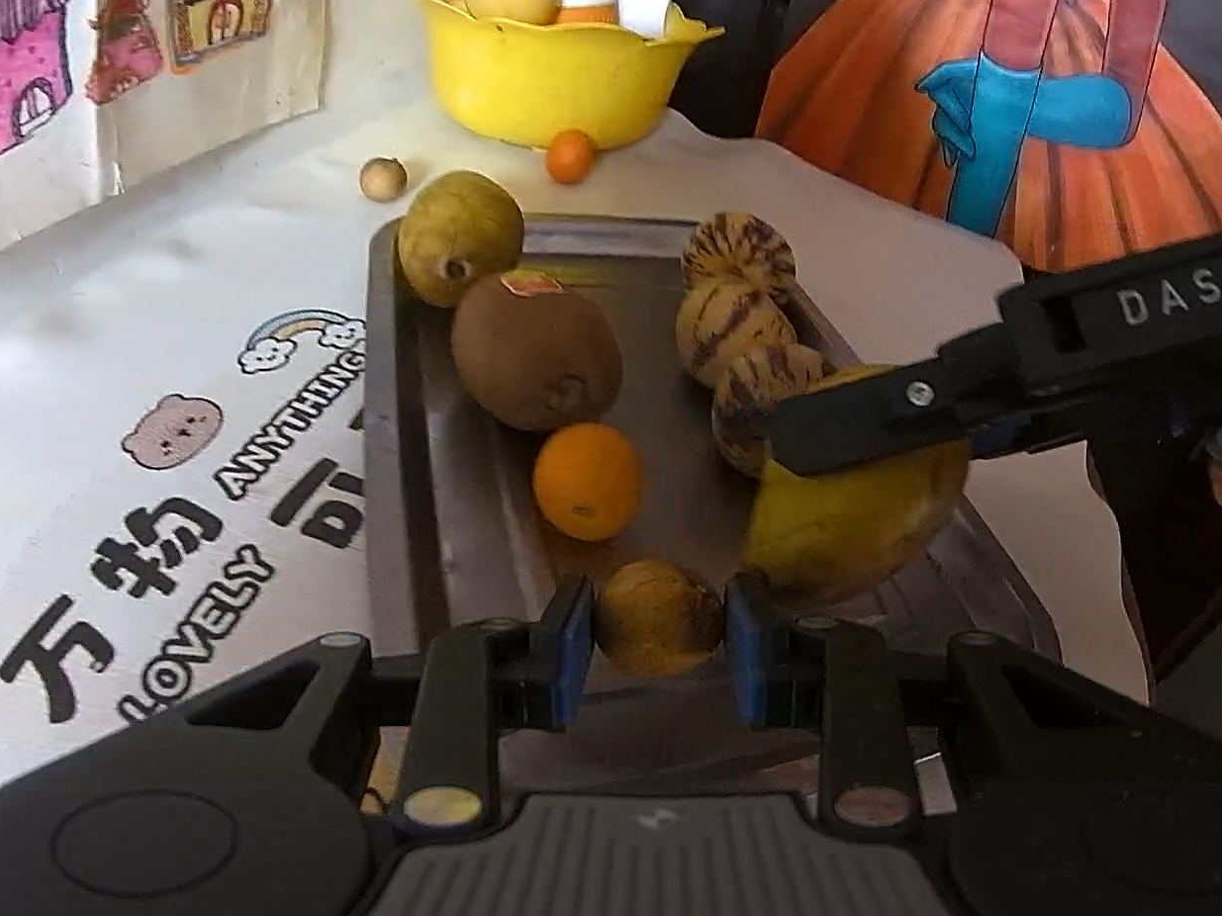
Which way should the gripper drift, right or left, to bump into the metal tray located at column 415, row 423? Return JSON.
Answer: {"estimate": "left"}
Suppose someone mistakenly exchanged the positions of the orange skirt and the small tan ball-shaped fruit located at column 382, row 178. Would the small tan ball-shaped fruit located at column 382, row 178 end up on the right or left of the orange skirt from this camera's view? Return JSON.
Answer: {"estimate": "right"}
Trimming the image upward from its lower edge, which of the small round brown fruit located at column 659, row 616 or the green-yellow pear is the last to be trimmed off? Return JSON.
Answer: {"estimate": "the green-yellow pear"}
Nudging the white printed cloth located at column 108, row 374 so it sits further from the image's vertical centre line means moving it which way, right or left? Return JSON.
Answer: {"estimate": "left"}
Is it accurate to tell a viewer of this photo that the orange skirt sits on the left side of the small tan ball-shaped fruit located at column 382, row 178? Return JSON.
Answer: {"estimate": "no"}
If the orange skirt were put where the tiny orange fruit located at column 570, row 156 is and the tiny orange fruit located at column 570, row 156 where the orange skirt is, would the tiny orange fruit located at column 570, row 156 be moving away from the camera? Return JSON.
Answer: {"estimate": "yes"}
